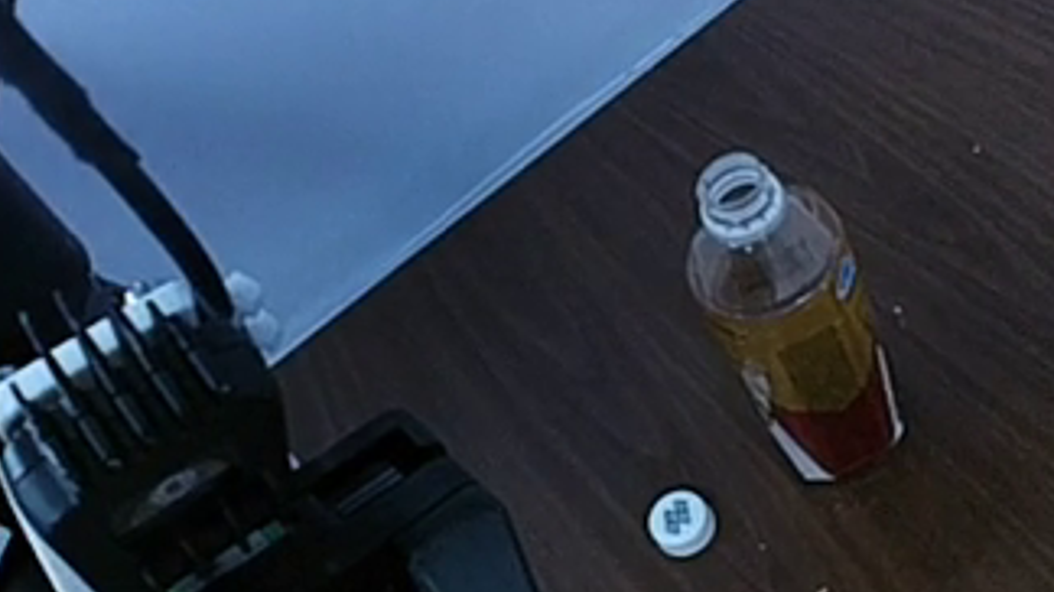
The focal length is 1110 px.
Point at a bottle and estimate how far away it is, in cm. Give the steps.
Pixel: (779, 287)
Edges: (724, 346), (861, 278)
Size in the image = √((861 − 724)² + (346 − 278)²) = 153 px
Physical size ≈ 6.0 cm
Depth = focal length × physical size ÷ size in the image = 1110 × 6.0 ÷ 153 = 43.5 cm
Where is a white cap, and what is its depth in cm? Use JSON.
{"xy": [684, 525], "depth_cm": 50.1}
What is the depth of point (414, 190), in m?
0.769
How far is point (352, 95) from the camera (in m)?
0.716
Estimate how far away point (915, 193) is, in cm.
57.3
